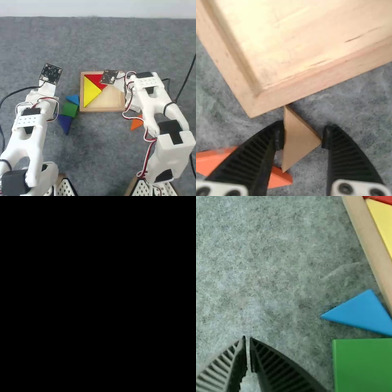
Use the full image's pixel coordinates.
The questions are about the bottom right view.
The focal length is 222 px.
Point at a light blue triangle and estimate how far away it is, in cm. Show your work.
Location: (363, 315)
Edge pixels: (361, 328), (371, 289)
Span in the image = √((371 - 361)² + (328 - 289)²) = 40 px
Real span ≈ 2.4 cm
Distance from the camera = focal length · real span / span in the image = 222 · 2.4 / 40 = 13.3 cm
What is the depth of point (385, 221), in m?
0.142
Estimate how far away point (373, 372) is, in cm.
12.4
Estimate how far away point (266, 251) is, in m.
0.161
